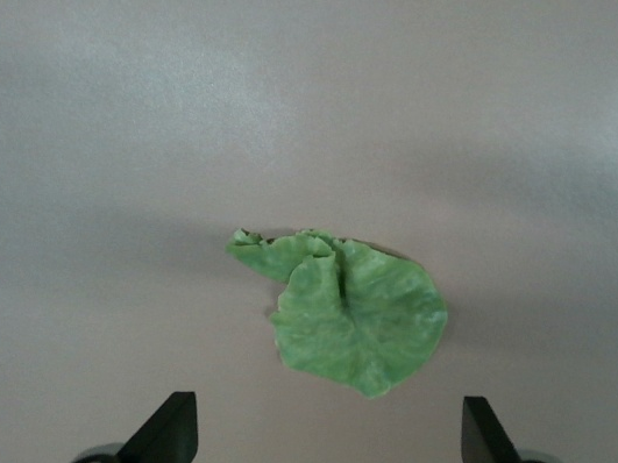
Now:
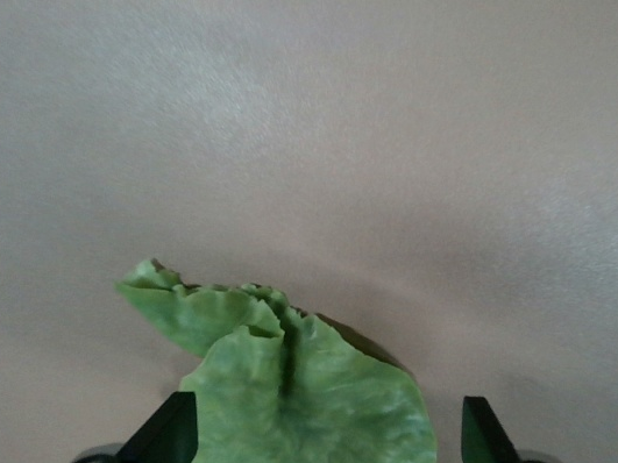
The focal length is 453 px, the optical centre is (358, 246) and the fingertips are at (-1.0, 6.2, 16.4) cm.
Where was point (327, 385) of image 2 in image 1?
[368, 280]
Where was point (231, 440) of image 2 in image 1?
[316, 330]
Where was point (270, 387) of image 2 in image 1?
[334, 288]
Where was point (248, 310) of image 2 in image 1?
[309, 245]
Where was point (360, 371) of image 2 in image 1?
[387, 268]
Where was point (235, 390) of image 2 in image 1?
[313, 295]
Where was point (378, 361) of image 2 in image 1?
[397, 258]
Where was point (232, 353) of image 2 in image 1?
[305, 274]
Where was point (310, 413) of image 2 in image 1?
[361, 303]
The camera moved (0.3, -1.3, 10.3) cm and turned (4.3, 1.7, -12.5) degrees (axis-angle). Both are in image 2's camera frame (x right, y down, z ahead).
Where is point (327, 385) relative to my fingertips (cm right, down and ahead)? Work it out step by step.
Same point in image 1: (368, 280)
Lens distortion: small
Corrected for the turn = (368, 280) rotated by (-4.3, -1.7, 12.5) degrees = (343, 314)
Shift in y = 314 - 385 = -71 px
Pixels from centre = 314 - 246 = 68 px
Depth = (focal length * move down - pixels from centre * move ahead) / shift = (453 * (-1.3) - 68 * 10.3) / (-71) = (-588.9 - 700.4) / (-71) = -1289.3 / (-71) = 18.2 cm
Right of the camera = (x - centre x) * depth / focal length = (327 - 358) * 18.2 / 453 = -1.2 cm
Down from the camera = (y - centre y) * depth / focal length = (385 - 246) * 18.2 / 453 = 5.6 cm
Offset = (right, down, depth) - fingertips = (-1.2, 5.6, 18.2) - (-1.0, 6.2, 16.4) = (-0.2, -0.6, 1.8) cm
Would closing now pinch that exact spot? no
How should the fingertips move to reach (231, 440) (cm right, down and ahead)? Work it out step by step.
Same point in image 1: (316, 330)
Lens distortion: small
Corrected for the turn = (316, 330) rotated by (-4.3, -1.7, 12.5) degrees = (280, 353)
Shift in y = 353 - 440 = -87 px
Pixels from centre = 353 - 246 = 107 px
Depth = (focal length * move down - pixels from centre * move ahead) / shift = (453 * (-1.3) - 107 * 10.3) / (-87) = (-588.9 - 1102.1) / (-87) = -1691 / (-87) = 19.4 cm
Right of the camera = (x - centre x) * depth / focal length = (231 - 358) * 19.4 / 453 = -5.4 cm
Down from the camera = (y - centre y) * depth / focal length = (440 - 246) * 19.4 / 453 = 8.3 cm
Offset = (right, down, depth) - fingertips = (-5.4, 8.3, 19.4) - (-1.0, 6.2, 16.4) = (-4.4, 2.1, 3.0) cm
Would closing now pinch that exact spot? no
